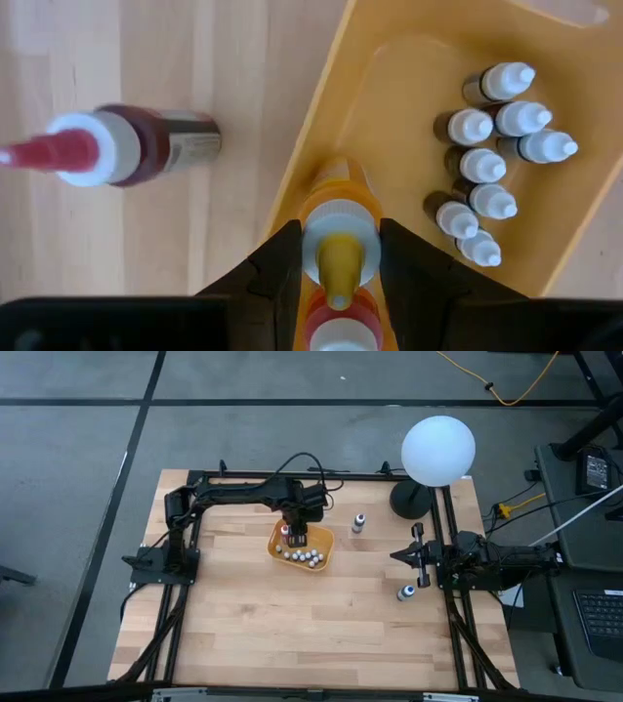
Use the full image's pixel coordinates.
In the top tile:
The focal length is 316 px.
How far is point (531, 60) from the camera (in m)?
0.169
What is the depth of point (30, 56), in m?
0.202
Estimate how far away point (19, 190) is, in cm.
21.6
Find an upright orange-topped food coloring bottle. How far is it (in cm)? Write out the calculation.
Pixel: (338, 244)
Opposite edges: (304, 233), (377, 233)
Apparent size = 377 − 304 = 73 px
Real size ≈ 2.2 cm
Depth = focal length × real size / apparent size = 316 × 2.2 / 73 = 9.5 cm
